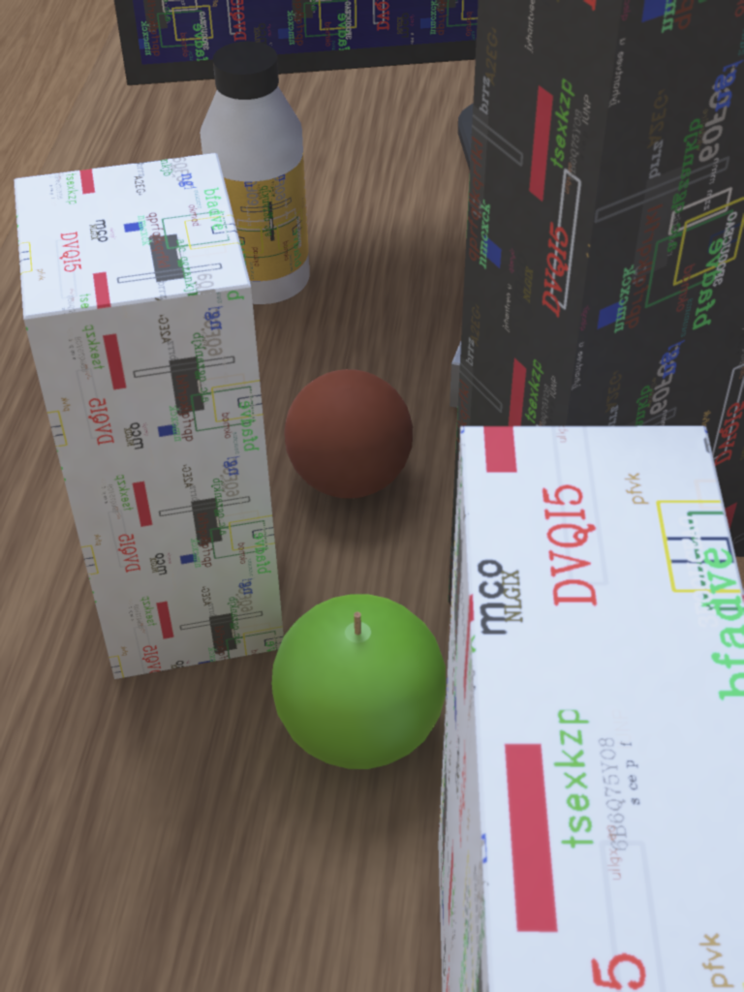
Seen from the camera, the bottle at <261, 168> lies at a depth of 64.9 centimetres.
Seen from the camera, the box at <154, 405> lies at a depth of 44.7 centimetres.
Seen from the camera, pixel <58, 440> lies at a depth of 44.9 centimetres.
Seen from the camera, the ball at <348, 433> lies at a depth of 57.4 centimetres.
